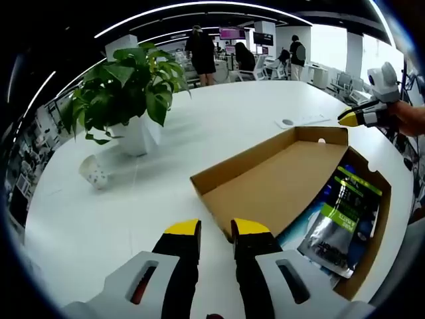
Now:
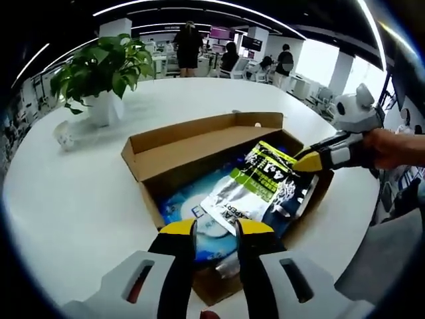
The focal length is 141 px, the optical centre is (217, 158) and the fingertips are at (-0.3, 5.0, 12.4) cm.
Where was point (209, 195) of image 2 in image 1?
[305, 237]
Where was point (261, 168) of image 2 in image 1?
[344, 198]
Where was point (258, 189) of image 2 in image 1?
[344, 221]
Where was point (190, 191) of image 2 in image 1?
[285, 238]
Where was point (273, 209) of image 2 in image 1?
[355, 236]
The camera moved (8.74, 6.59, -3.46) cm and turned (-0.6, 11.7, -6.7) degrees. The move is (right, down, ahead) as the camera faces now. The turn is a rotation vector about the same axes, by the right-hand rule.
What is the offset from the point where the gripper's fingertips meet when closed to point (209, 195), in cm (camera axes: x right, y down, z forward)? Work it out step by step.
Same point in image 1: (305, 237)
Lens distortion: too large to triangulate
Estimated depth ≈ 20.0 cm
Right of the camera ≈ -1.2 cm
Down from the camera ≈ 5.4 cm
From the fingertips = (right, down, depth) - fingertips = (-1.2, 5.4, 20.0) - (-0.3, 5.0, 12.4) = (-0.9, 0.4, 7.6) cm
Between the fingers? no
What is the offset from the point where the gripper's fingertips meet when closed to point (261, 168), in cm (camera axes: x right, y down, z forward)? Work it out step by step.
Same point in image 1: (344, 198)
Lens distortion: too large to triangulate
Estimated depth ≈ 21.7 cm
Right of the camera ≈ 7.0 cm
Down from the camera ≈ 1.5 cm
From the fingertips = (right, down, depth) - fingertips = (7.0, 1.5, 21.7) - (-0.3, 5.0, 12.4) = (7.3, -3.5, 9.3) cm
Between the fingers? no
